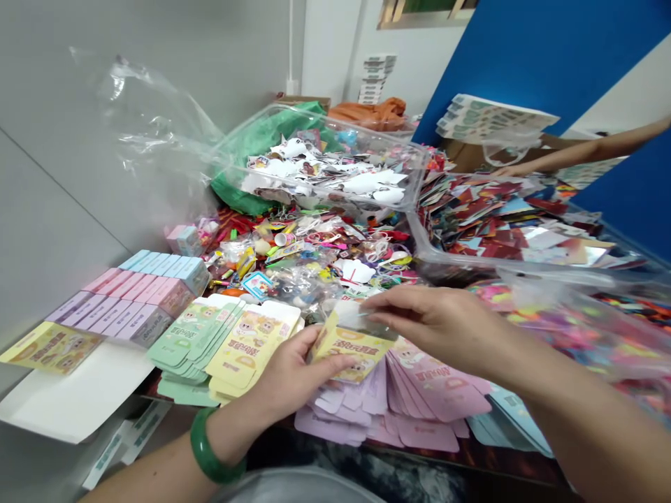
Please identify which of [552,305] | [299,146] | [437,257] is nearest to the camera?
[552,305]

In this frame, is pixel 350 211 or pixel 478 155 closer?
pixel 350 211

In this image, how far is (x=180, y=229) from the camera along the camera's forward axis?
0.43 metres

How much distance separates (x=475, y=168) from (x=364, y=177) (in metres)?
0.74

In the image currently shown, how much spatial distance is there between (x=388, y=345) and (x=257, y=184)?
513 mm

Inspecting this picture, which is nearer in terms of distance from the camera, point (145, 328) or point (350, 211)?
point (145, 328)

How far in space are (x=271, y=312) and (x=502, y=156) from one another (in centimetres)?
108.3

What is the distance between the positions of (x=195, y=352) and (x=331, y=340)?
19.8 centimetres

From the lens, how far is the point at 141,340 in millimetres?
241

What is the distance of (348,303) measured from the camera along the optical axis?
9.50 inches

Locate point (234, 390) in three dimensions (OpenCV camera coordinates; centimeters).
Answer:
(-12.3, 23.0, 24.2)

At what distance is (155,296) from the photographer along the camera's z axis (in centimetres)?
28.1

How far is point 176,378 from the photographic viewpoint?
262 mm

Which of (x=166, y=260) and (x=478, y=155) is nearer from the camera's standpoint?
(x=166, y=260)

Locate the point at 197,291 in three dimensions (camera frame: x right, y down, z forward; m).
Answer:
(-0.262, 0.103, 0.366)

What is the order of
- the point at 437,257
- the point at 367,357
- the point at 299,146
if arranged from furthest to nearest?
the point at 299,146 → the point at 437,257 → the point at 367,357

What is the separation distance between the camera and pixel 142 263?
0.33 meters

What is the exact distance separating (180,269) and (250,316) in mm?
171

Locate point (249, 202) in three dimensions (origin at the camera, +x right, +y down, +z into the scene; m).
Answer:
(-0.242, -0.184, 0.589)

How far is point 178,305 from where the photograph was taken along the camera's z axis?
320 millimetres

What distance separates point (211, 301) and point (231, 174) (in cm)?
42.8

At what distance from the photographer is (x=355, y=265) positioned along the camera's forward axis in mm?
461

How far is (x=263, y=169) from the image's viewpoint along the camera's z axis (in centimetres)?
54.9
